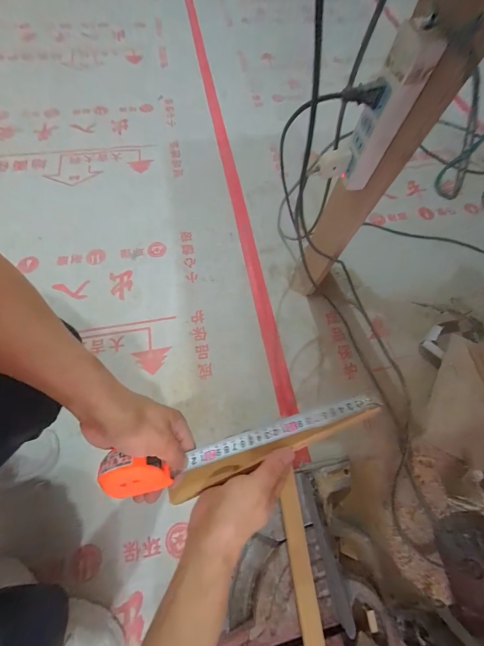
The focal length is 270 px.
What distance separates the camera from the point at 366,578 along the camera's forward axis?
439mm

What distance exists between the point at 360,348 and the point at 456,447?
28.4cm

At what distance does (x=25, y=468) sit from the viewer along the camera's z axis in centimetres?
50.7

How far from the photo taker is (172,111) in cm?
108.0

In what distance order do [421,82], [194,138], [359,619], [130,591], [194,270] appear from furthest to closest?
[194,138], [194,270], [130,591], [359,619], [421,82]

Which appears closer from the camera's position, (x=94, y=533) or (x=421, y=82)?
(x=421, y=82)

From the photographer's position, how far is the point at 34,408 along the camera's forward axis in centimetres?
37.2

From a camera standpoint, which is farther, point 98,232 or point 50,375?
point 98,232

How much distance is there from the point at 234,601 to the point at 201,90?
1.407 metres

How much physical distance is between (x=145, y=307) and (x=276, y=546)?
22.82 inches

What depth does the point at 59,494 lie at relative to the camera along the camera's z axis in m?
0.535

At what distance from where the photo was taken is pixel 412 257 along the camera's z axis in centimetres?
84.7

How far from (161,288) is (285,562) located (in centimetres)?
63.6

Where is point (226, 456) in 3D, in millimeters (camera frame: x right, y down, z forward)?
(-18, 153, 309)

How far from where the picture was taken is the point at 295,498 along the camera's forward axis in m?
0.456

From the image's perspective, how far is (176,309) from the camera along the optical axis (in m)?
0.708

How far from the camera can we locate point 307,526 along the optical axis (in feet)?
1.571

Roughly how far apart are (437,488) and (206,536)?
0.555 meters

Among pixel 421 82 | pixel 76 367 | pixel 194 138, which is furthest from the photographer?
pixel 194 138

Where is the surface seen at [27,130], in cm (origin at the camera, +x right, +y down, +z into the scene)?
(-71.6, -64.0, 90.3)

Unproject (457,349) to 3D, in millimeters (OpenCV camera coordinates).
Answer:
(518, 65, 650)

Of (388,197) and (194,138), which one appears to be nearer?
(388,197)

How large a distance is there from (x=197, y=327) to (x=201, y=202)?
46.3cm
